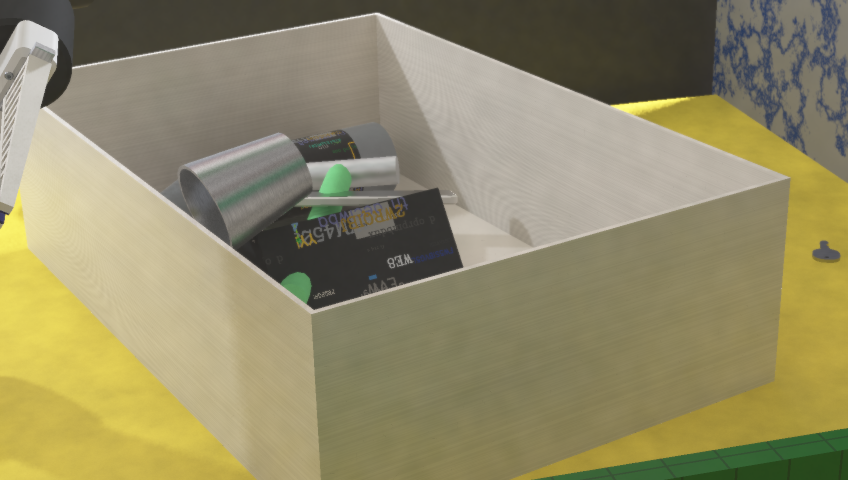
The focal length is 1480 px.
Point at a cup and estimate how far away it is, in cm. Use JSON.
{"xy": [245, 187], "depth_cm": 111.3}
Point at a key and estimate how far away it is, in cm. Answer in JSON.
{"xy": [825, 253], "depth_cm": 137.5}
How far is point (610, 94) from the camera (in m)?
1.845
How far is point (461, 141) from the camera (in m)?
1.471
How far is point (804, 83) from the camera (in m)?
1.611
